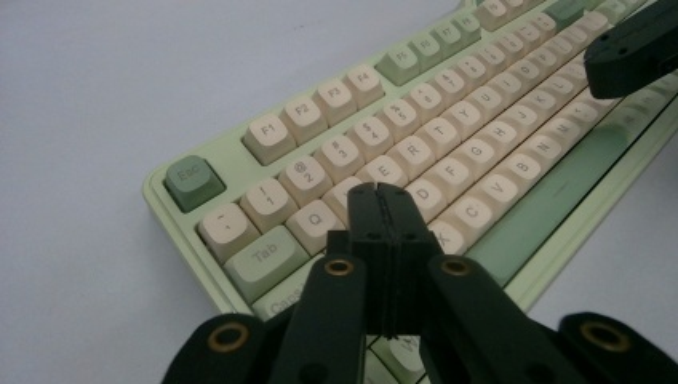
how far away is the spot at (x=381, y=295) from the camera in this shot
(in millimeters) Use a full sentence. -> In this image, the depth of the spot at (x=381, y=295) is roughly 76 millimeters.
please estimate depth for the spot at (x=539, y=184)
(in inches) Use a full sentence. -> From the viewpoint of this photo, the spot at (x=539, y=184) is 6.2 inches away.
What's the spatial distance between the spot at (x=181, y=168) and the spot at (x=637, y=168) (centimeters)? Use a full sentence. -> The real-world distance between the spot at (x=181, y=168) and the spot at (x=637, y=168) is approximately 21.4 centimeters.
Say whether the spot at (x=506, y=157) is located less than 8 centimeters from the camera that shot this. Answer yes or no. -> no
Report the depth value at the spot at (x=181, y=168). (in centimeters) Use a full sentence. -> Relative to the camera, the spot at (x=181, y=168) sits at a depth of 13.8 centimeters.
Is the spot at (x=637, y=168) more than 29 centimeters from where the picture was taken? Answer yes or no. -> no
